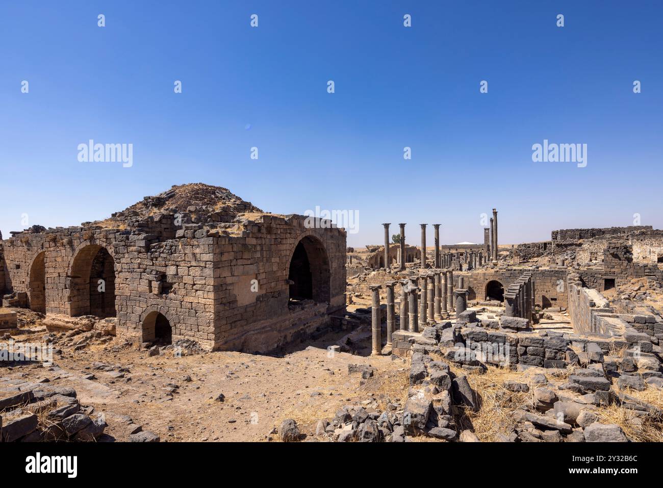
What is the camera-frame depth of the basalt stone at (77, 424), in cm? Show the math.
Edges: (64, 430), (90, 417)
Real size parallel to the image plane ≈ 38.4 cm
Size in the image = sqrt((90 - 64)^2 + (430 - 417)^2) = 29 px
Focal length ≈ 340 px
Depth = focal length * real size / size in the image = 340 * 38.4 / 29 = 450.2 cm
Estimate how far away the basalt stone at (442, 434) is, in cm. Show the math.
Edges: (427, 430), (458, 437)
Real size parallel to the image plane ≈ 39.0 cm
Size in the image = sqrt((458 - 427)^2 + (437 - 430)^2) = 32 px
Depth = focal length * real size / size in the image = 340 * 39.0 / 32 = 414.4 cm
